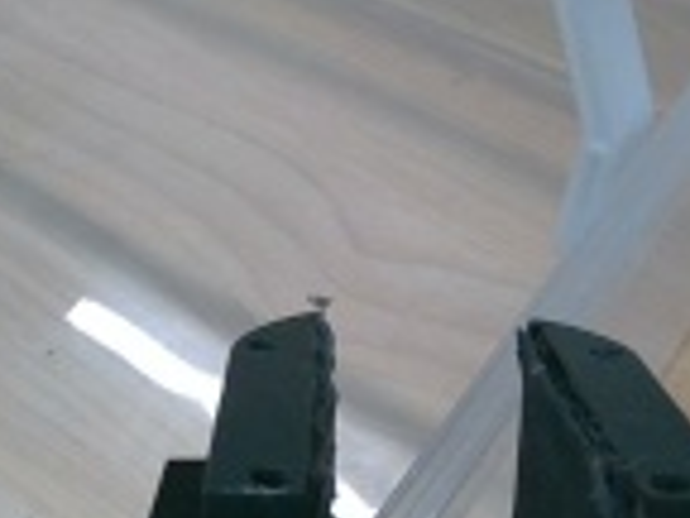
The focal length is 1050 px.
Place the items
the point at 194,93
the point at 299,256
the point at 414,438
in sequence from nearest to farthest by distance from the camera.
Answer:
the point at 414,438 < the point at 299,256 < the point at 194,93

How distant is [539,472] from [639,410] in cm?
1.3

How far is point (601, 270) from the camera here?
0.418ft

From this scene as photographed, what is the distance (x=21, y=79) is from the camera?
0.294 m

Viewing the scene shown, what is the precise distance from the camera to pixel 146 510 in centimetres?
21.5

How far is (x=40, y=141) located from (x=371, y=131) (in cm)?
8.9

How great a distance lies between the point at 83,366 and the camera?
23.7 centimetres

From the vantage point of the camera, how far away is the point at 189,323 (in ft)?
0.785

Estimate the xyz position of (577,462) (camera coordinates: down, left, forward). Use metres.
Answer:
(0.016, -0.019, 0.082)

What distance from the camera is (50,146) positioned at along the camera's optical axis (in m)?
0.278

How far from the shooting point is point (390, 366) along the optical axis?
22.4cm

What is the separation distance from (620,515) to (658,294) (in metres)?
0.140

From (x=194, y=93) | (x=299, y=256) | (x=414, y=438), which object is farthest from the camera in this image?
(x=194, y=93)

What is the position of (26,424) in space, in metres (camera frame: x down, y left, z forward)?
(0.037, 0.072, 0.231)

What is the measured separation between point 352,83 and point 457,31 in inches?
1.22

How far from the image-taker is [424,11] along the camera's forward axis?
0.282 meters

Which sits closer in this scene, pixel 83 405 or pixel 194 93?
pixel 83 405

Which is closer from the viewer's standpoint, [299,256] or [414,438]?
[414,438]

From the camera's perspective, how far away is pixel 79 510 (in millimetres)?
218

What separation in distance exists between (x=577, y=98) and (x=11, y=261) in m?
0.145

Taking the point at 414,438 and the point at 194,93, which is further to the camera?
the point at 194,93

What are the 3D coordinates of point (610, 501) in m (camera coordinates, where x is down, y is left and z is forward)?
(0.018, -0.020, 0.076)

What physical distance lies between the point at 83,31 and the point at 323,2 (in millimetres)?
69
